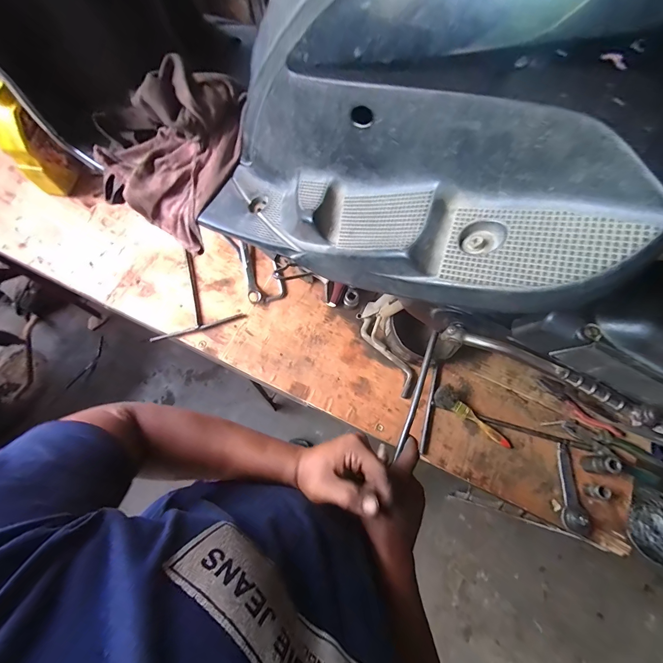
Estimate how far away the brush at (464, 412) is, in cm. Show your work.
Edge pixels: (433, 395), (512, 443)
Actual span across the line of sight ≈ 17.3 cm
Apparent span = √((512 − 433)² + (443 − 395)²) = 92 px
Focal length ≈ 320 px
Distance = focal length × actual span / apparent span = 320 × 17.3 / 92 = 60.2 cm
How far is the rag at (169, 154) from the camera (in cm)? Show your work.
Edge pixels: (227, 75), (139, 214)
Actual span across the line of sight ≈ 23.0 cm
Apparent span = √((227 − 139)² + (214 − 75)²) = 165 px
Distance = focal length × actual span / apparent span = 320 × 23.0 / 165 = 44.6 cm
